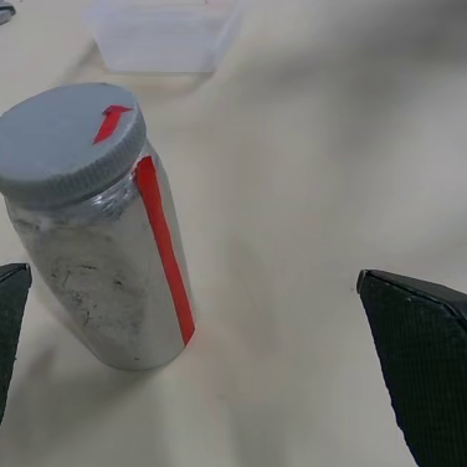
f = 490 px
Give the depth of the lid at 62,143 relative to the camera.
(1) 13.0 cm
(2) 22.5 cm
1
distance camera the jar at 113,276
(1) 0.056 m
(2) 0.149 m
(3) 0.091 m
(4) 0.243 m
2
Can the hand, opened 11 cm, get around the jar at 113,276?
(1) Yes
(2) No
1
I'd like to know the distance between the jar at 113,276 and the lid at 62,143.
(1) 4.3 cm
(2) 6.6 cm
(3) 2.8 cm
1
